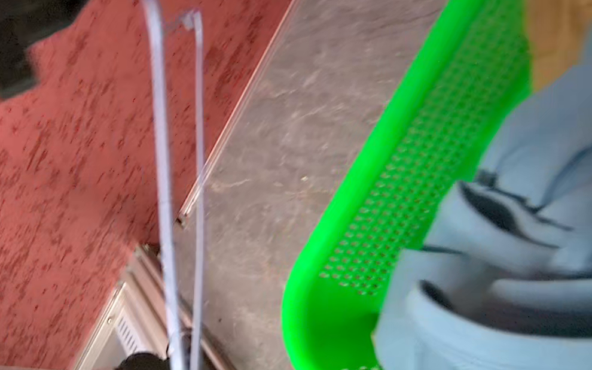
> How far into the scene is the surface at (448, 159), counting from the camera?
373 millimetres
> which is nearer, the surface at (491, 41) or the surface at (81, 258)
the surface at (491, 41)
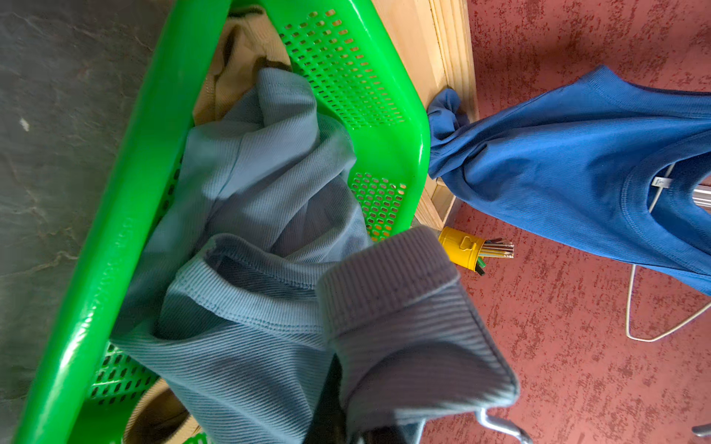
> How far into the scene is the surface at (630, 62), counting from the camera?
383 millimetres
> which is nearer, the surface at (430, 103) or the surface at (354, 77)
the surface at (354, 77)
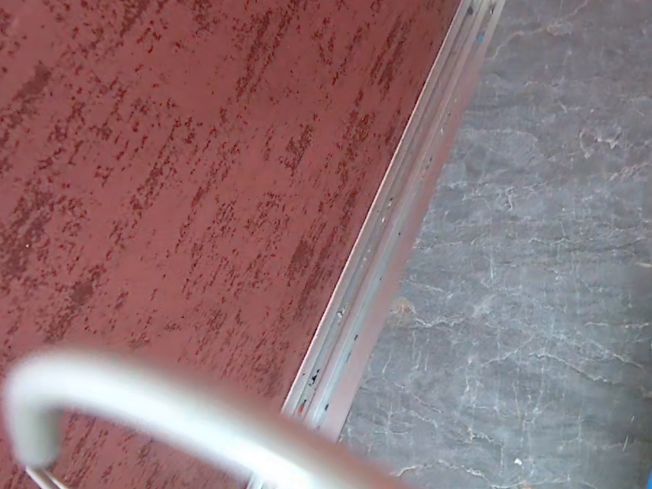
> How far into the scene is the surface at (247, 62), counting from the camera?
407 millimetres
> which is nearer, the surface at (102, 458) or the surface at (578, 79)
the surface at (102, 458)
